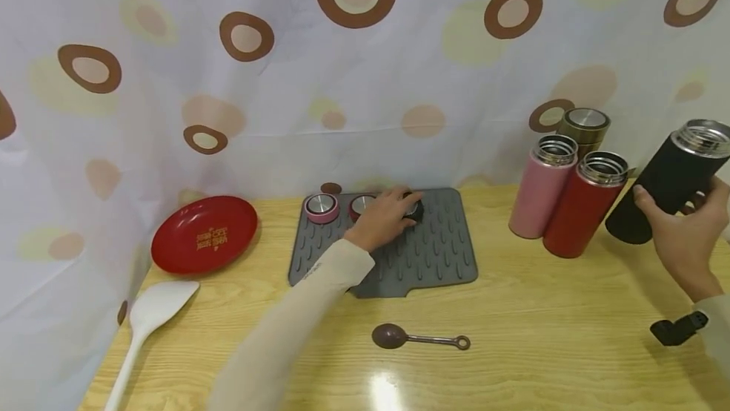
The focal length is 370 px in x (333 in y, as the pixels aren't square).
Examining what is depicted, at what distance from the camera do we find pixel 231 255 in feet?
2.280

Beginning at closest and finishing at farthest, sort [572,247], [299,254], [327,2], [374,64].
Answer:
[327,2], [374,64], [572,247], [299,254]

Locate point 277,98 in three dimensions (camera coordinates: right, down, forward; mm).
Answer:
(-137, -186, 569)

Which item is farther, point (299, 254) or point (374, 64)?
point (299, 254)

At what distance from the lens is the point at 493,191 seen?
742 millimetres

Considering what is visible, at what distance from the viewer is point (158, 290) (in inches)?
25.08

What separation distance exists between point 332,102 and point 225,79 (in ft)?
0.532

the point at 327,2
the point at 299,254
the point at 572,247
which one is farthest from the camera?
the point at 299,254

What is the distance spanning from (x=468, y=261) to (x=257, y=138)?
431mm

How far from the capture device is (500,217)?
68.2 centimetres

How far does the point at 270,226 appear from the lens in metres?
0.728

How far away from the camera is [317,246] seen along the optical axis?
2.207 feet

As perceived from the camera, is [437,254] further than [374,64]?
Yes

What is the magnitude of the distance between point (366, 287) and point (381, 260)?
0.182ft

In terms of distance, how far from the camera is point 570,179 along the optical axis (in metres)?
0.513

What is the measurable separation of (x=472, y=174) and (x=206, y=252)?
534 millimetres

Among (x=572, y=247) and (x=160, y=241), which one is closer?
(x=572, y=247)

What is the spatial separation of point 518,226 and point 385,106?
32.4 centimetres

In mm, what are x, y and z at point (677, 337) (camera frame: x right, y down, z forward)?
(371, 173, 442)

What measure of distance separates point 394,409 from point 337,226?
340 mm

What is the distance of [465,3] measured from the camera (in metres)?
0.452

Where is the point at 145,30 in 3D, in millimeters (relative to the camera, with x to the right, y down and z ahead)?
(-290, -256, 474)

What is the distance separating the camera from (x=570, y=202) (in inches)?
20.60
